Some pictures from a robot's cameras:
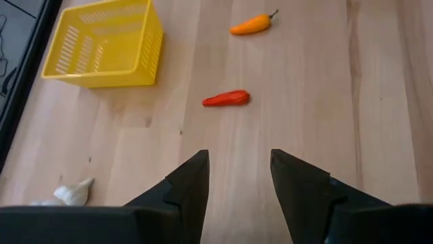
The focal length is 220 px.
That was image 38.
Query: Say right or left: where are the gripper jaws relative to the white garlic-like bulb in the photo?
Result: Right.
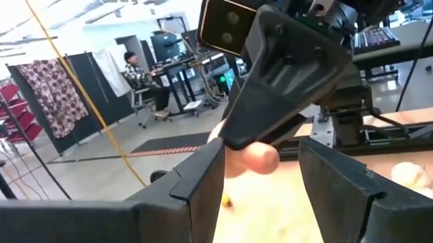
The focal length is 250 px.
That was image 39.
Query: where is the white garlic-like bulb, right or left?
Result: Right.
